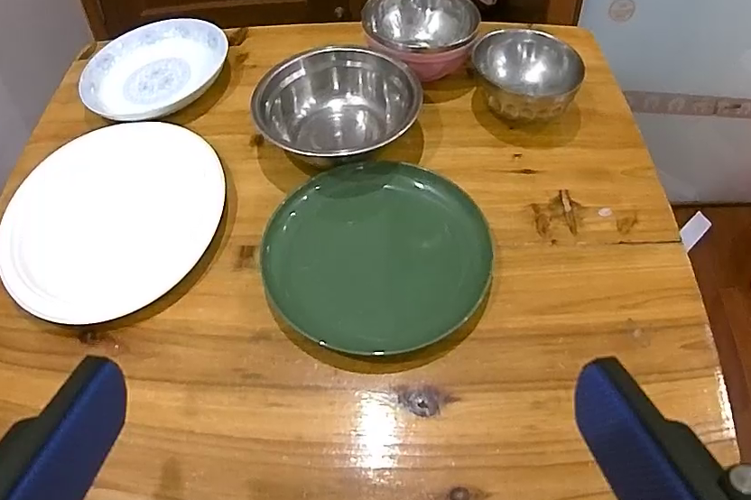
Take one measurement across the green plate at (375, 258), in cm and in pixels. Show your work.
Physical span ≈ 17.7 cm
Edges: (260, 259), (492, 259)
Apparent span = 492 − 260 = 232 px
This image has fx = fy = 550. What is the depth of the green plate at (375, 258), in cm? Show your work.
Depth = focal length × physical span / apparent span = 550 × 17.7 / 232 = 42.0 cm
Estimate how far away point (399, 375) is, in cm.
37.0
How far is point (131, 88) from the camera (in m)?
0.588
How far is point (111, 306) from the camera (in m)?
0.401
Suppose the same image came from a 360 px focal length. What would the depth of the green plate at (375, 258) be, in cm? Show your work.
Depth = focal length × physical span / apparent span = 360 × 17.7 / 232 = 27.5 cm
